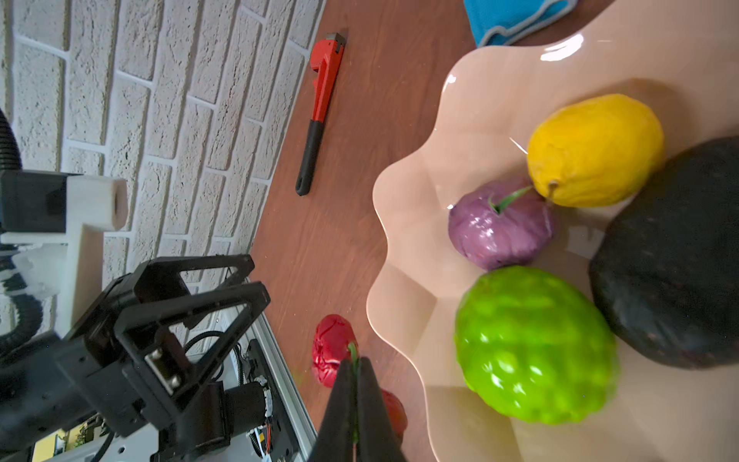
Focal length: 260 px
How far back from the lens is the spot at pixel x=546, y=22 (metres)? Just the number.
0.192
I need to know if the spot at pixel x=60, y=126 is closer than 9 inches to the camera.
no
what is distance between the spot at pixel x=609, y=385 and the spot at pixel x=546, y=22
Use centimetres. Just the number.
22.2
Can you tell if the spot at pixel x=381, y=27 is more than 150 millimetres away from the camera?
yes
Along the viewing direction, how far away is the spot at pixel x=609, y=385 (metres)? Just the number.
0.116
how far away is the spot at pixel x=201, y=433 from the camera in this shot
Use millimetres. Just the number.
340
